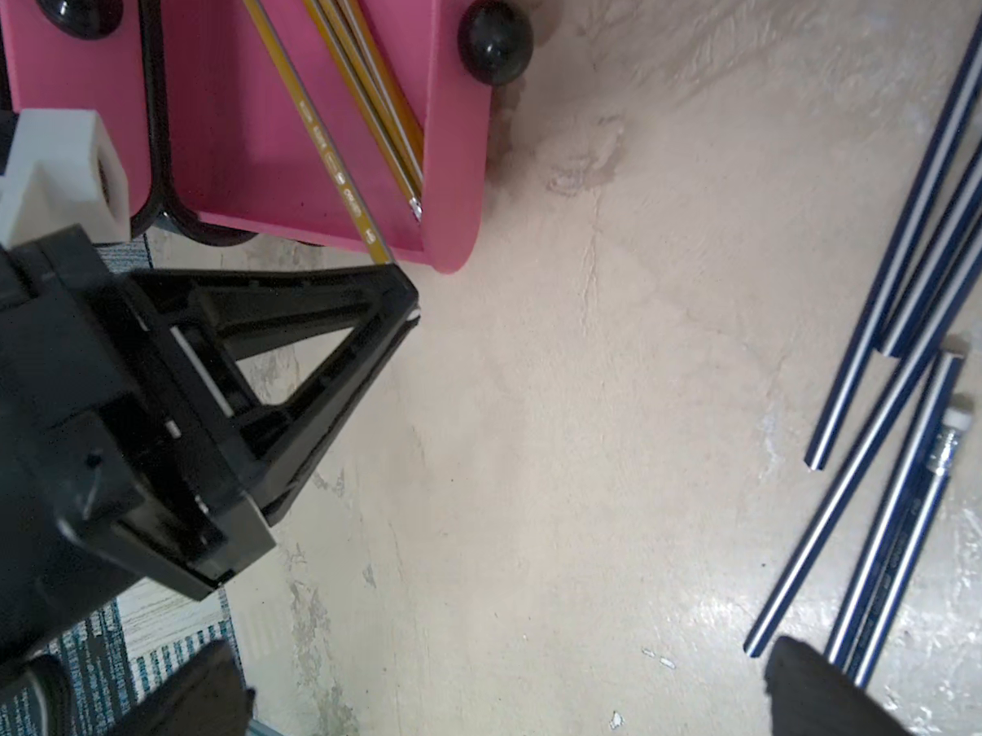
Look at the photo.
### to point at the dark blue pencils located at 916,322 how must the gripper move in left right and up down
[A] 0.131 m to the left, then 0.021 m down
[B] 0.131 m to the right, then 0.021 m down
[C] 0.131 m to the left, then 0.021 m up
[D] 0.131 m to the right, then 0.021 m up
D

### fingertips to the dark blue pencils located at 916,322, forward component along the tool axis only?
[A] 0.179 m
[B] 0.058 m
[C] 0.102 m
[D] 0.033 m
C

